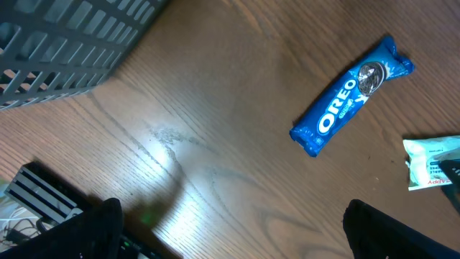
How much more must the gripper move forward for its fingers to be level with the green packet seen at (432, 150)? Tell me briefly.
Something like 23.4 centimeters.
gripper to the green packet seen at (432, 150): go left or go right? Tell me briefly.
Right, as far as I can tell.
